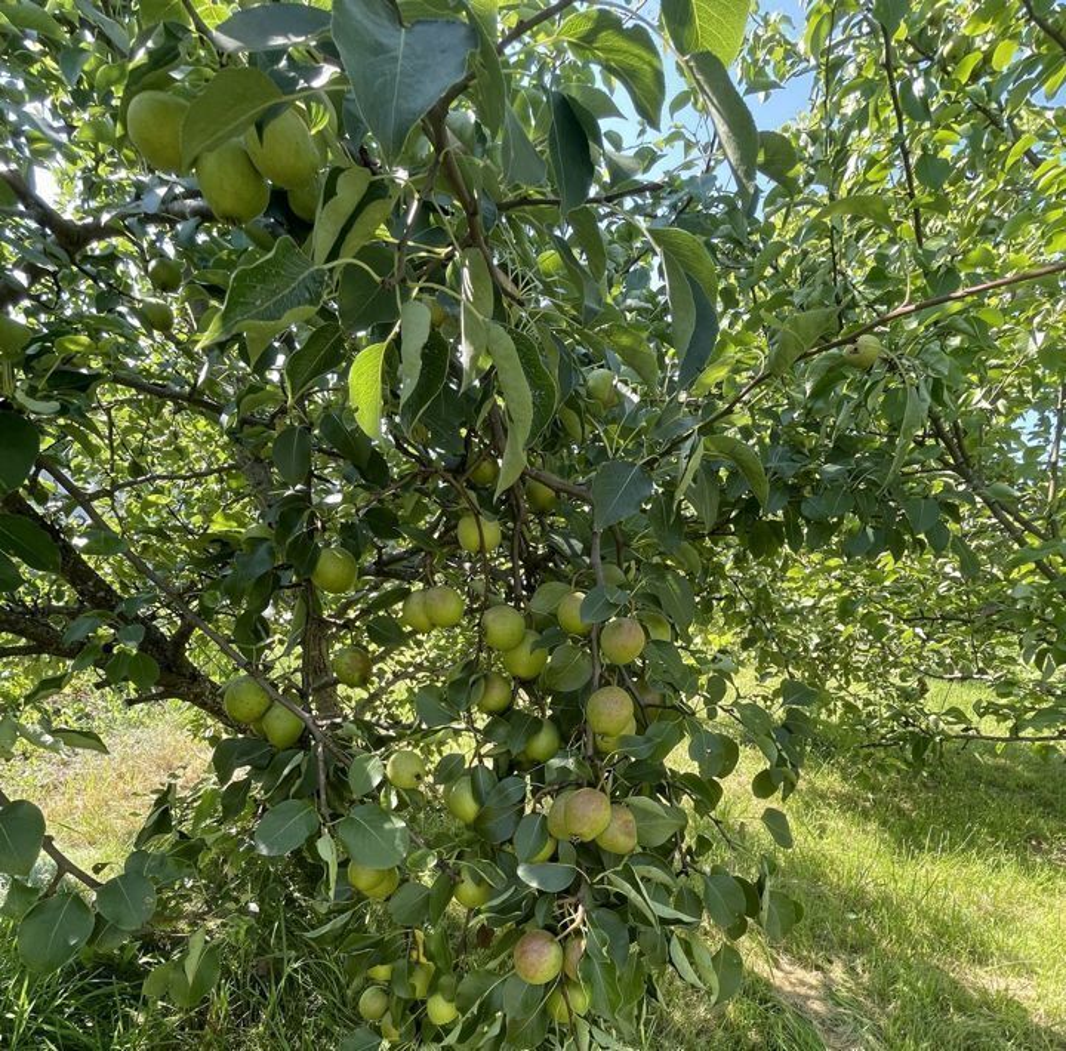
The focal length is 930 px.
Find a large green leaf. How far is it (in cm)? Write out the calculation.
Position in the image: (729, 117)
Edges: (702, 52), (754, 188)
Apparent span = sqrt((754 - 702)^2 + (188 - 52)^2) = 146 px
True span ≈ 7.4 cm
Depth = focal length * true span / apparent span = 930 * 7.4 / 146 = 47.1 cm
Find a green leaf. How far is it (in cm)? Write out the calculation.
Position in the image: (513, 404)
Edges: (502, 326), (517, 480)
Apparent span = sqrt((517 - 502)^2 + (480 - 326)^2) = 155 px
True span ≈ 8.6 cm
Depth = focal length * true span / apparent span = 930 * 8.6 / 155 = 51.6 cm
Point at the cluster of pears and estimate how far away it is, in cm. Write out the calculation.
Position in the image: (233, 157)
Edges: (126, 123), (317, 184)
Apparent span = sqrt((317 - 126)^2 + (184 - 123)^2) = 201 px
True span ≈ 11.6 cm
Depth = focal length * true span / apparent span = 930 * 11.6 / 201 = 53.7 cm
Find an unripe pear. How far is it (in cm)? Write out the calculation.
Position in the image: (231, 182)
Edges: (212, 150), (252, 218)
Apparent span = sqrt((252 - 212)^2 + (218 - 150)^2) = 79 px
True span ≈ 4.6 cm
Depth = focal length * true span / apparent span = 930 * 4.6 / 79 = 54.2 cm
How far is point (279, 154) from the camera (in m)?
0.522
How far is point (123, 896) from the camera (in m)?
0.718
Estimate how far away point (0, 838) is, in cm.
65.7
